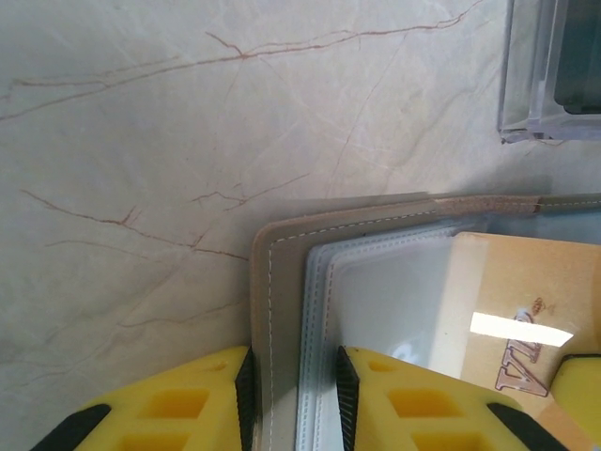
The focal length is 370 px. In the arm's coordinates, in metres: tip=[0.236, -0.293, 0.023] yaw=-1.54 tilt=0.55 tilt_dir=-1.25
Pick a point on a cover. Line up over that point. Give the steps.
Cover: at (282, 310)
Where the gripper would land: (298, 366)
Offset right in the picture ≈ -0.005 m
Offset up in the picture ≈ 0.018 m
Picture right, in the arm's axes = (cos(yaw), sin(yaw)) = (cos(-1.54), sin(-1.54)) = (0.031, -1.000)
Picture up, in the arm's axes = (-sin(yaw), cos(yaw)) = (1.000, 0.031)
Move = offset right * picture right + offset up * picture up = -0.005 * (0.031, -1.000) + 0.018 * (1.000, 0.031) = (0.018, 0.006) m
Goal = tip + move = (0.236, -0.293) + (0.018, 0.006) = (0.254, -0.287) m
Length of the move = sqrt(0.018^2 + 0.006^2) = 0.019 m
Lined up already (within 0.02 m)? 0.019 < 0.02, so yes
